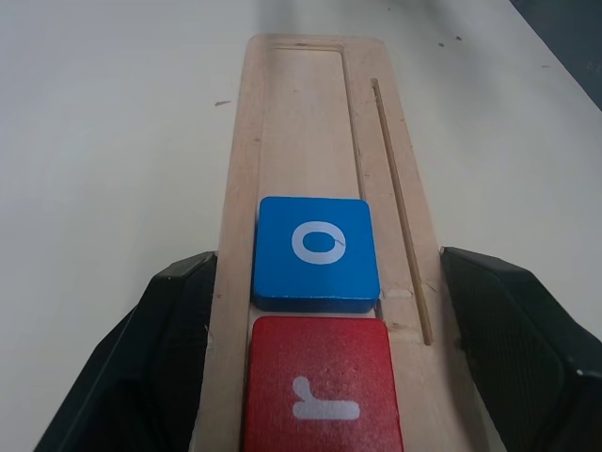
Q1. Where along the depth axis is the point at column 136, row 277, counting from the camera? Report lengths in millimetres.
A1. 108 mm.

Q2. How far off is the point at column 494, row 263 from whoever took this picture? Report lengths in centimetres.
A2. 8 cm.

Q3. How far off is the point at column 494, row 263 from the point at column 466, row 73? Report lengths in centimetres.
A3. 13 cm.

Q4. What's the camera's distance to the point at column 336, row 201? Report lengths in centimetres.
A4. 11 cm.

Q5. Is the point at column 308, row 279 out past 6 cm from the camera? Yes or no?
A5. Yes.

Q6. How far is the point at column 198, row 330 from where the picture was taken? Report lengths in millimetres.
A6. 83 mm.

